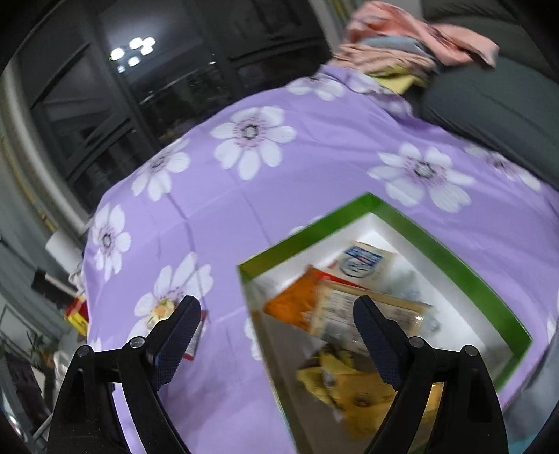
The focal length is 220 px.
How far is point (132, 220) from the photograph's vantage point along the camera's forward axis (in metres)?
0.57

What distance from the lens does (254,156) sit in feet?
1.84

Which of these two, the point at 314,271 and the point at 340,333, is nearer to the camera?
the point at 340,333

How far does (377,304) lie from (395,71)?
26.43 inches

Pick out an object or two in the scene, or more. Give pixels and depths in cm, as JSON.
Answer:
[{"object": "green-rimmed white box", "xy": [434, 244], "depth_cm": 18.0}]

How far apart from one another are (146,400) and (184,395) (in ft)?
0.89

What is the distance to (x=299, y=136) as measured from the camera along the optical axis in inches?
21.87

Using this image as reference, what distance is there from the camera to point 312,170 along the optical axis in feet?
1.63

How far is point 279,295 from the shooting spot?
0.798 feet

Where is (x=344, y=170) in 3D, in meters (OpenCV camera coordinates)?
(0.152, -0.157, 0.460)

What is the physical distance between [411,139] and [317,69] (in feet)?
3.73

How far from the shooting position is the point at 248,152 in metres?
0.56

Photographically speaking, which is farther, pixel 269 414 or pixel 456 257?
pixel 269 414

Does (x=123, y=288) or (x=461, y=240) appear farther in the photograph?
(x=123, y=288)

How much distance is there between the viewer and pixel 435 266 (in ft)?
0.63

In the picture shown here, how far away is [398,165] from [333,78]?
378 millimetres

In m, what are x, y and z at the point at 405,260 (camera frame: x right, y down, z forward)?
(0.170, 0.029, 0.251)

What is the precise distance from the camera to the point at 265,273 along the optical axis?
0.29 m
